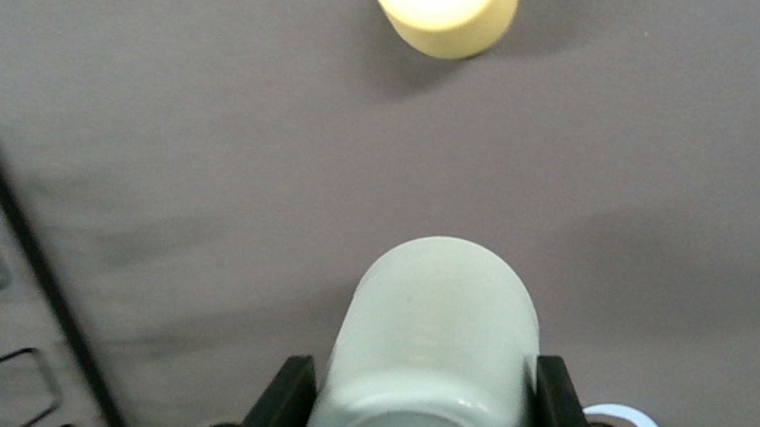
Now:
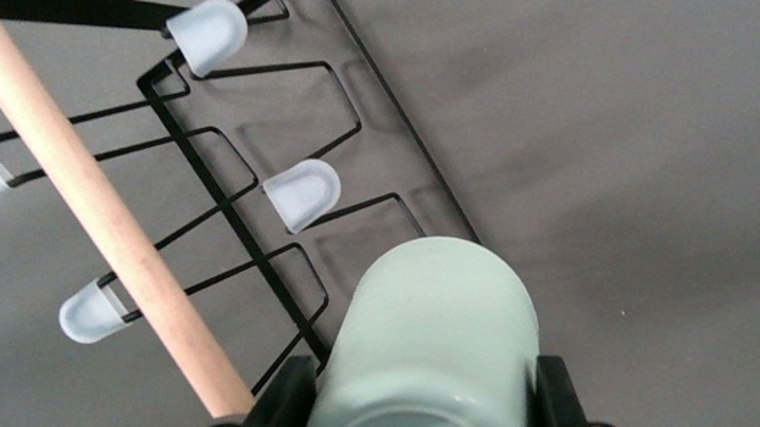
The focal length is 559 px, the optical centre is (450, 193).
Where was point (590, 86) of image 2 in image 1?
[217, 288]
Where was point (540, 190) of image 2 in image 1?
[168, 365]
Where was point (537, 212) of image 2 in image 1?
[164, 382]
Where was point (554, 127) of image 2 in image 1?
[184, 315]
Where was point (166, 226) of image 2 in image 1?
out of view
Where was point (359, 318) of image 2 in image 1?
moved
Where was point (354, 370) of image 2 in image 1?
moved
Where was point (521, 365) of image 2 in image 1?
moved
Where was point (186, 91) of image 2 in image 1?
out of view
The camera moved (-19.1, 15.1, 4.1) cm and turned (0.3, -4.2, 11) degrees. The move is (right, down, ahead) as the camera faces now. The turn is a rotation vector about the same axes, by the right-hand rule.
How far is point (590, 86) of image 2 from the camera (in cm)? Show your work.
Same point in image 1: (217, 288)
Lens distortion: small
Without the rotation = (217, 288) rotated by (-0.3, 4.2, -11) degrees = (285, 326)
Disparity in x = 285 − 590 = -305 px
Pixels from centre = 285 − 450 = -165 px
Depth = (focal length × move right − pixels from centre × move ahead) ÷ disparity = (559 × (-19.1) − (-165) × 4.1) ÷ (-305) = (-10676.9 − (-676.5)) ÷ (-305) = -10000.4 ÷ (-305) = 32.8 cm
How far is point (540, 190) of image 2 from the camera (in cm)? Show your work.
Same point in image 1: (168, 365)
Lens distortion: small
Without the rotation = (168, 365) rotated by (-0.3, 4.2, -11) degrees = (254, 408)
Disparity in x = 254 − 540 = -286 px
Pixels from centre = 254 − 450 = -196 px
Depth = (focal length × move right − pixels from centre × move ahead) ÷ disparity = (559 × (-19.1) − (-196) × 4.1) ÷ (-286) = (-10676.9 − (-803.6)) ÷ (-286) = -9873.3 ÷ (-286) = 34.5 cm
